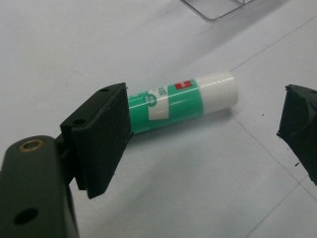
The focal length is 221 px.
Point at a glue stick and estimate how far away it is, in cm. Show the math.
Position in the image: (184, 100)
Opposite edges: (177, 82), (188, 119)
Apparent span = sqrt((188 - 177)**2 + (119 - 82)**2) = 39 px
Actual span ~ 2.5 cm
Depth = focal length * actual span / apparent span = 221 * 2.5 / 39 = 14.2 cm
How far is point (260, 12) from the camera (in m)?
0.219
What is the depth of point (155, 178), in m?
0.134
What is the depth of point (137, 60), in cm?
18.2
